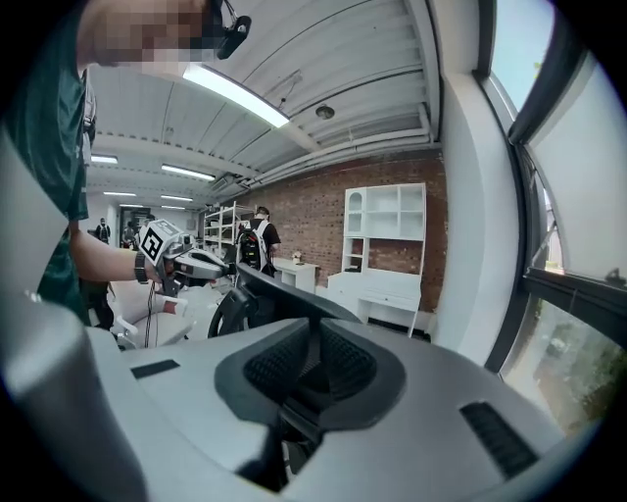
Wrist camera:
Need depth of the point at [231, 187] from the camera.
Around 386.8 centimetres

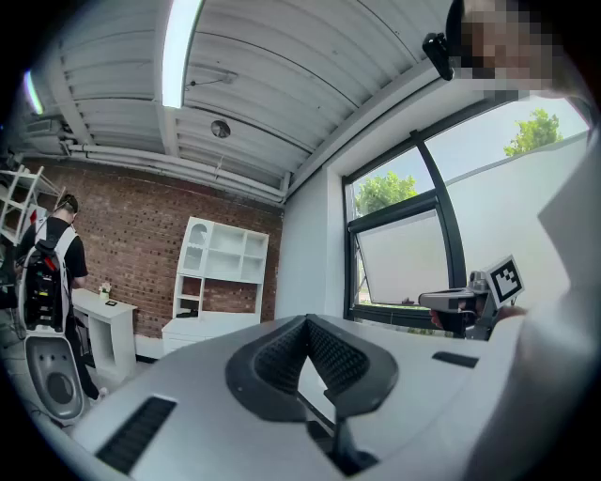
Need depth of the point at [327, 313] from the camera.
Around 112.6 centimetres

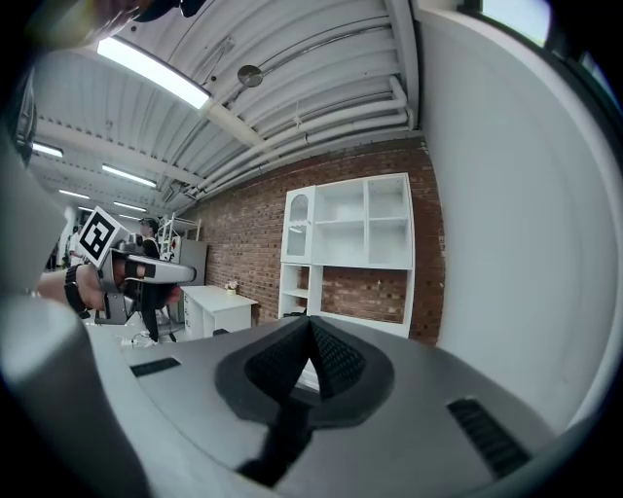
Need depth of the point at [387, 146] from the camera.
Around 121.1 centimetres

